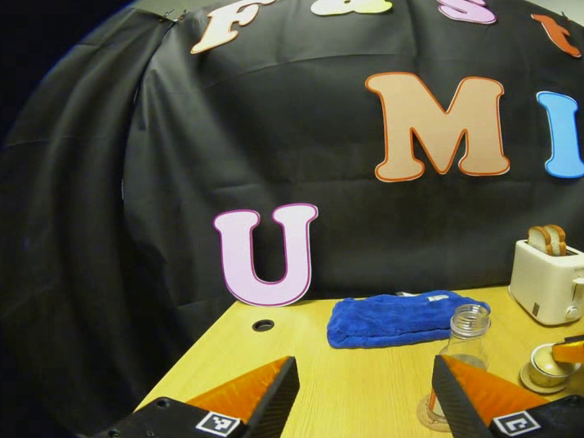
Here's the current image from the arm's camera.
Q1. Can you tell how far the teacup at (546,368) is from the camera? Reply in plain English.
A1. The camera sees the teacup at (546,368) at a depth of 152mm.

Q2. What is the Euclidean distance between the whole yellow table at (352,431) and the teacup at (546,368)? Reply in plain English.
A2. distance from the whole yellow table at (352,431) to the teacup at (546,368) is roughly 270mm

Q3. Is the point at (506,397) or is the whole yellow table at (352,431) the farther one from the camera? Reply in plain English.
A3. Between the point at (506,397) and the whole yellow table at (352,431), the object deeper in the scene is the whole yellow table at (352,431).

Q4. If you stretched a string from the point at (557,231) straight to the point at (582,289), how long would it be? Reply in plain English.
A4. In the real scene, the point at (557,231) and the point at (582,289) are separated by 157mm, point to point.

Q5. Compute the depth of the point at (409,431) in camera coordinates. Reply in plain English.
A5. The point at (409,431) lies at roughly 183mm from the camera.

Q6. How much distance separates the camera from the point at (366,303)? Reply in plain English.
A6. The range from the camera to the point at (366,303) is 495mm.

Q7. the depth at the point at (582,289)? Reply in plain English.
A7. In camera coordinates, the point at (582,289) has a depth of 232mm.

